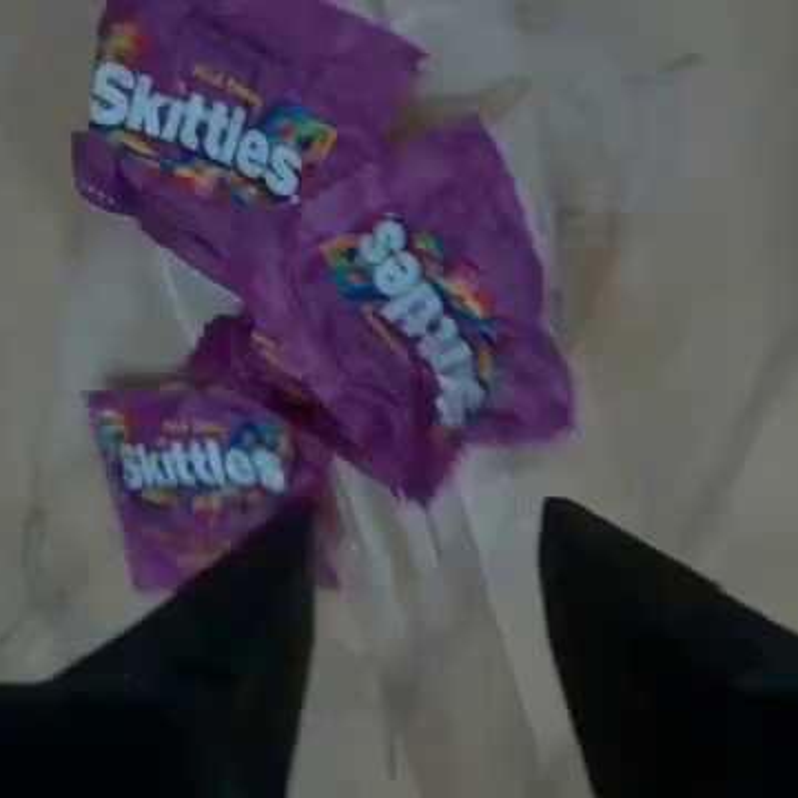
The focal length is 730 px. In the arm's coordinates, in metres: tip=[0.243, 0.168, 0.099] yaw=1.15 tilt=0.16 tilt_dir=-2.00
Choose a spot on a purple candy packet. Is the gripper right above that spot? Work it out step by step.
Purple candy packet: pixel (393, 291)
Spot straight below the gripper: (434, 374)
Error right in the image ≈ -0.011 m
Error up in the image ≈ 0.019 m
Image right, in the arm's axes = (cos(yaw), sin(yaw)) = (cos(1.15), sin(1.15)) = (0.408, 0.913)
Image up, in the arm's axes = (-sin(yaw), cos(yaw)) = (-0.913, 0.408)
Move = error right × image right + error up × image up = -0.011 × (0.408, 0.913) + 0.019 × (-0.913, 0.408) = (-0.022, -0.002) m
New position = tip + move = (0.243, 0.168) + (-0.022, -0.002) = (0.221, 0.166) m
Distance to move = √((-0.022)² + (-0.002)²) = 0.022 m
Lined up (within 0.02 m)? 0.022 ≥ 0.02, so no
